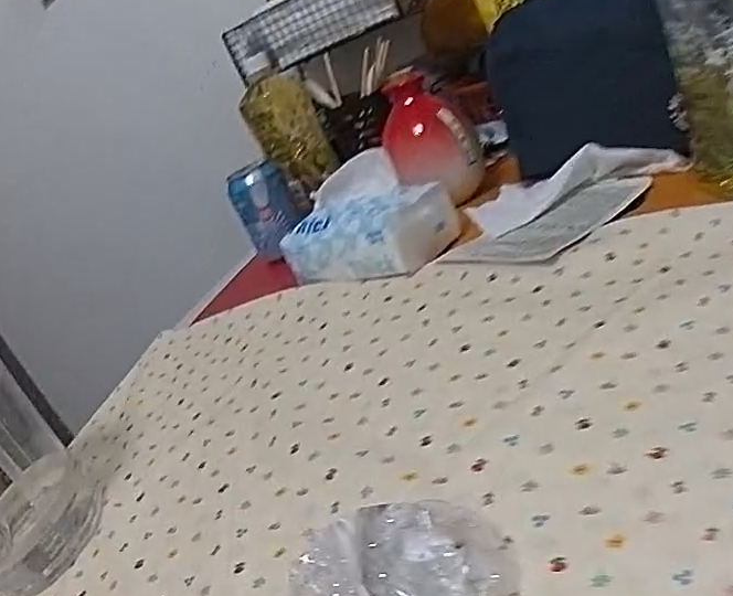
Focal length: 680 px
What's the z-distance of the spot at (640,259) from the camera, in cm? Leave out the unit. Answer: 44.3
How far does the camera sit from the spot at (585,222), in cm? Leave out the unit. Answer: 53.0
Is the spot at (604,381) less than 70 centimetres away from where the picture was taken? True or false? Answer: true
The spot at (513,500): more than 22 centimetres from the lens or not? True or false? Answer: true
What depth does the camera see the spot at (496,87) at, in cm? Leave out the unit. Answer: 63.7
